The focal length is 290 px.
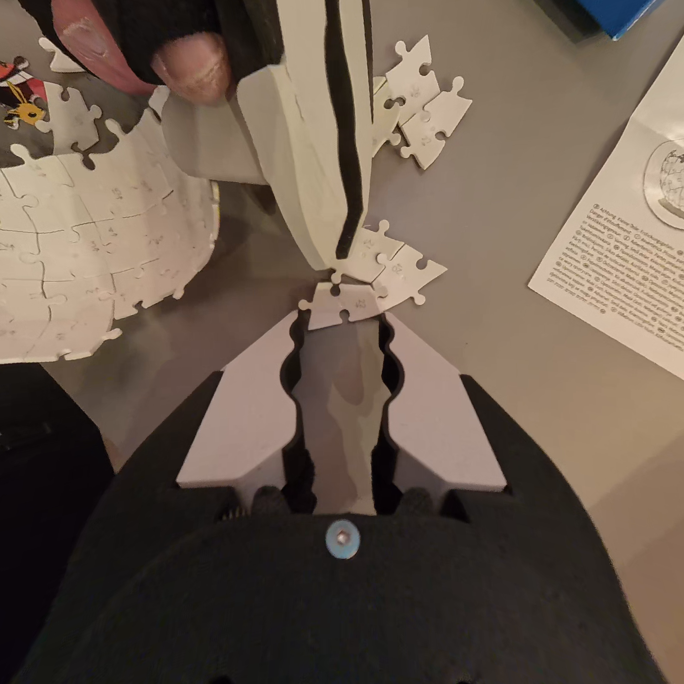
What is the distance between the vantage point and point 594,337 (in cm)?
15.5

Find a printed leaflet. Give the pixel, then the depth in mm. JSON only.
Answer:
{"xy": [610, 259], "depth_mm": 154}

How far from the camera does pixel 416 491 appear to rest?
6.0 cm

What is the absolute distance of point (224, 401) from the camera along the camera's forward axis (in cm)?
8.2

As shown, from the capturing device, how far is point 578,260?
15.5 cm

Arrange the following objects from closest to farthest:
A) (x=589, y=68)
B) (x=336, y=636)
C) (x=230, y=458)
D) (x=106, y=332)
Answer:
(x=336, y=636)
(x=230, y=458)
(x=106, y=332)
(x=589, y=68)

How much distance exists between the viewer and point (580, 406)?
0.509ft

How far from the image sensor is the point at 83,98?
0.156 metres

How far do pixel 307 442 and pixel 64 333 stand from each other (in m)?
0.126

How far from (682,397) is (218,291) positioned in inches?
10.11

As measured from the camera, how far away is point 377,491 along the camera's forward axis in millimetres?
157

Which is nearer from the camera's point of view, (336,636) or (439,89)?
(336,636)

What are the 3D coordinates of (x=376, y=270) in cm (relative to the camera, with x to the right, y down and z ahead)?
(1.9, -3.8, 15.5)

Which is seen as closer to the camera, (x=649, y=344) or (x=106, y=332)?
(x=106, y=332)

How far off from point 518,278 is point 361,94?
0.380ft

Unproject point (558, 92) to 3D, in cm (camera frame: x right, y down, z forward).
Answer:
(11.6, -13.3, 15.3)

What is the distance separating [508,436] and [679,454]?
16.6cm

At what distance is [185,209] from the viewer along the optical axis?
0.140 m
